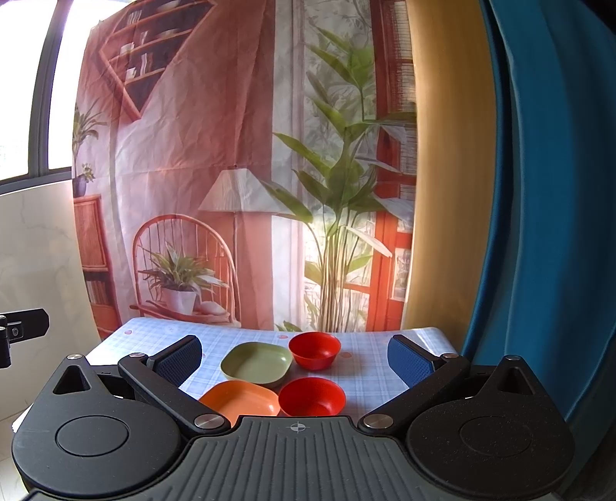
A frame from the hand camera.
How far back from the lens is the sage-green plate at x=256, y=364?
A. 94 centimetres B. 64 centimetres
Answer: B.
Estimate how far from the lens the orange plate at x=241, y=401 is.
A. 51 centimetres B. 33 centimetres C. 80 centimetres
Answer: A.
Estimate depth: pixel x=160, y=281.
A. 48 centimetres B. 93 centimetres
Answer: B.
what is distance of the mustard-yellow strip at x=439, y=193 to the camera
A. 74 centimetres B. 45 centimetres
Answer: A.
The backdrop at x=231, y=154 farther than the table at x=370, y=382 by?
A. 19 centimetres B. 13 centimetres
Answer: A.
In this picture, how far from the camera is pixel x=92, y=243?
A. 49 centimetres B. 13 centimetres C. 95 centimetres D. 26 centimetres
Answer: C.
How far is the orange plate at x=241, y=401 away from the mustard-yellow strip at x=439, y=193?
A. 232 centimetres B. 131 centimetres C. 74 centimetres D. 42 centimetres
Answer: C.
